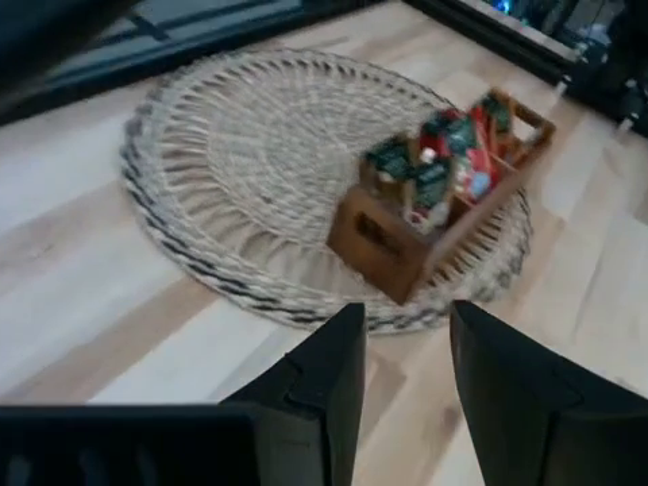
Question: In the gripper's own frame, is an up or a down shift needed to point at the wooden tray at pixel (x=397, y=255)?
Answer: down

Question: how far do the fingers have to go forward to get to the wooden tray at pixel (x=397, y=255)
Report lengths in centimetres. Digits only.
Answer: 18.2

